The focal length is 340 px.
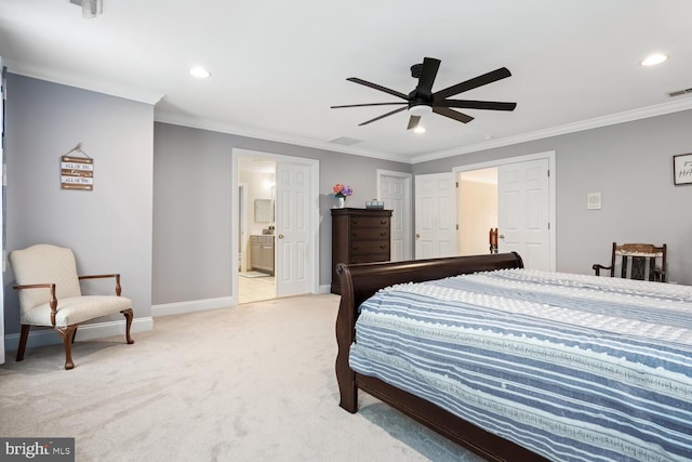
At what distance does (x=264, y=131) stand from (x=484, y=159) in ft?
11.6

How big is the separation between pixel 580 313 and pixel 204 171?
14.2ft

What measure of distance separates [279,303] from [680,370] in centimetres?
442

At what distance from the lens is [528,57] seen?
2834 mm

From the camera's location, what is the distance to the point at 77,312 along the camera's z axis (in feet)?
8.66

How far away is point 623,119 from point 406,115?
8.60ft

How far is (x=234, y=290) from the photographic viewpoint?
476cm

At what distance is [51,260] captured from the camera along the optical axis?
2980mm

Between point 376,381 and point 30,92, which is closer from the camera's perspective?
point 376,381

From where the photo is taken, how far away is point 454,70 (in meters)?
3.05

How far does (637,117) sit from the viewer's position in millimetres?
4066

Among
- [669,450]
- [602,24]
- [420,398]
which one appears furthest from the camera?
[602,24]

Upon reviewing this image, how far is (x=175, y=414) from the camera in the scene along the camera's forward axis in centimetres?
196

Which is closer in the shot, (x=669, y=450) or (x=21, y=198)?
(x=669, y=450)

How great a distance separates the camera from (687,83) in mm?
3330

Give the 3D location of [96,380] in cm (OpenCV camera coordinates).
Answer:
(-174, 104, 241)

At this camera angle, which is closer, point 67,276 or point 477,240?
point 67,276

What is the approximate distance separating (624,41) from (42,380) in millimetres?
4858

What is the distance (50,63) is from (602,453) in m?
4.40

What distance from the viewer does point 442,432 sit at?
1.51 metres

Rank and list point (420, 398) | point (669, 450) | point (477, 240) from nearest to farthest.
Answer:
point (669, 450)
point (420, 398)
point (477, 240)

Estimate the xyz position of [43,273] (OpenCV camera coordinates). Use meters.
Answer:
(-2.55, 0.36, 2.91)

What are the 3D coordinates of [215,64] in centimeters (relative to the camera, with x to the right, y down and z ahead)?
(-113, -145, 299)
